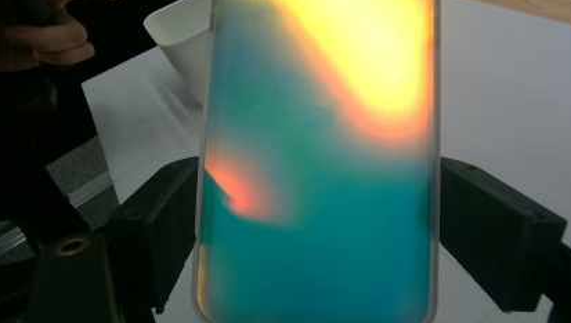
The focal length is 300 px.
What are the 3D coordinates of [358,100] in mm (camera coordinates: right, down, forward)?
(20, -17, 82)

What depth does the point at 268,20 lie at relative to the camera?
0.272 feet

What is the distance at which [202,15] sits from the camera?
37.5cm

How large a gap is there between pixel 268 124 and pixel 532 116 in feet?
0.966

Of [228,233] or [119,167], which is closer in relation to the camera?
[228,233]

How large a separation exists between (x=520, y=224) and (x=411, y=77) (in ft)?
0.145

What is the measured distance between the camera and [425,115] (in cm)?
8.3

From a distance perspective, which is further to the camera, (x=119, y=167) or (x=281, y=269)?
(x=119, y=167)

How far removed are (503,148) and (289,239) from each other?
255 mm

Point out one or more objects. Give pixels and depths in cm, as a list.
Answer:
- case (320, 166): 8.0 cm

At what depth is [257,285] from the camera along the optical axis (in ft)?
0.266

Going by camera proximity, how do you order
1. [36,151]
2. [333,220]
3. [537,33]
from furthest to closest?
[36,151] → [537,33] → [333,220]

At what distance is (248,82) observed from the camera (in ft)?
0.271

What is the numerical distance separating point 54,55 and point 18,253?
1312 millimetres

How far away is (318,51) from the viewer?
3.25 inches

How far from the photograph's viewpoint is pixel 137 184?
322mm

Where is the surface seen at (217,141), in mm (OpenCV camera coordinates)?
(-18, -5, 82)

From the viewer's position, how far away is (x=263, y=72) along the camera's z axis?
0.271ft
